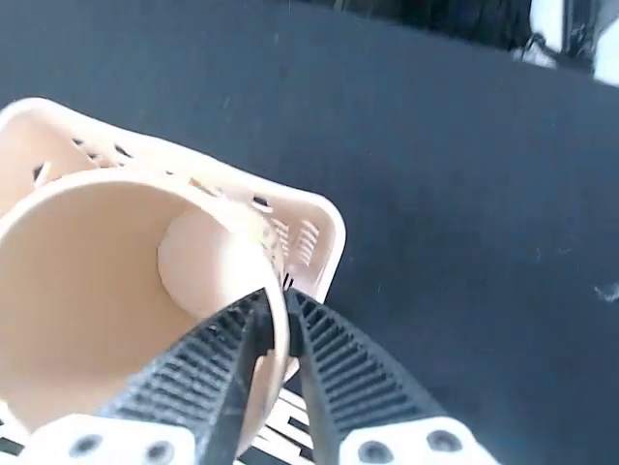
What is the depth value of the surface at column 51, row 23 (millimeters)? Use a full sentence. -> The distance between the lens and the surface at column 51, row 23 is 355 millimeters.
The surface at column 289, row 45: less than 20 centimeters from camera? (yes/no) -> no
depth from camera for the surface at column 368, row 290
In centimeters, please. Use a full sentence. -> The range from the camera to the surface at column 368, row 290 is 31.6 centimeters.
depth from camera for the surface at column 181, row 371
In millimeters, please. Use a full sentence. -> From the viewpoint of this photo, the surface at column 181, row 371 is 95 millimeters away.
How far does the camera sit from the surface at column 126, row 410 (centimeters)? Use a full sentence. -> The camera is separated from the surface at column 126, row 410 by 8.4 centimeters.
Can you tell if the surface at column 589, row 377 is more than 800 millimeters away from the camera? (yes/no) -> no
